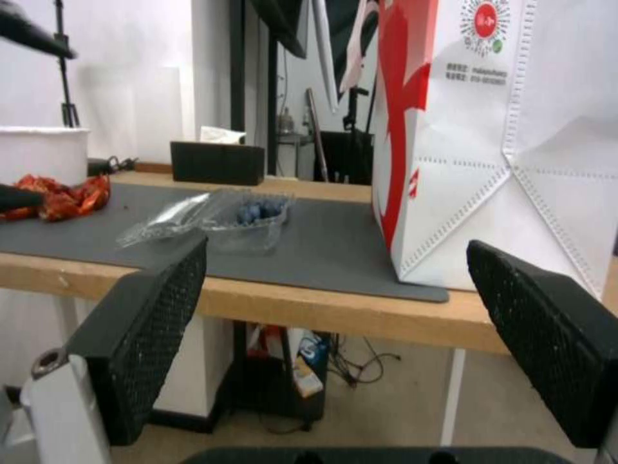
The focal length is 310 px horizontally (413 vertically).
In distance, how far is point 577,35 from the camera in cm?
26.9

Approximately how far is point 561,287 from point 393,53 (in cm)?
31.3

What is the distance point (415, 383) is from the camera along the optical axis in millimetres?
1562

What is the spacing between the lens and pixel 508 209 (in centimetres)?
30.3

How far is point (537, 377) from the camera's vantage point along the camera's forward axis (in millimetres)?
87

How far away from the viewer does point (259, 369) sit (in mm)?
1436

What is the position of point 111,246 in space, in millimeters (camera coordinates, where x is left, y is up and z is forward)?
(241, -9, 380)

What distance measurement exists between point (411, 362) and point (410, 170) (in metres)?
1.566

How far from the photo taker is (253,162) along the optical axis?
815mm

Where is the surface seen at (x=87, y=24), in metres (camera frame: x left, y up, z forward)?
(0.678, 0.489, 0.948)

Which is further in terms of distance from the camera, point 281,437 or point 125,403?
point 281,437

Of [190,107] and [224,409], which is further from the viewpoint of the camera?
[224,409]

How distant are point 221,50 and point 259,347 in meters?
0.945

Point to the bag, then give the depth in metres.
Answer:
(489,142), 0.294 metres

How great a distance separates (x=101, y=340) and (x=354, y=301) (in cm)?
24.3

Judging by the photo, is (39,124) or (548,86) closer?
(548,86)

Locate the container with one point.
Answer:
(219, 216)

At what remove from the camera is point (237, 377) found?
1.378 meters

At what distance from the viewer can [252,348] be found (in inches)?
56.91
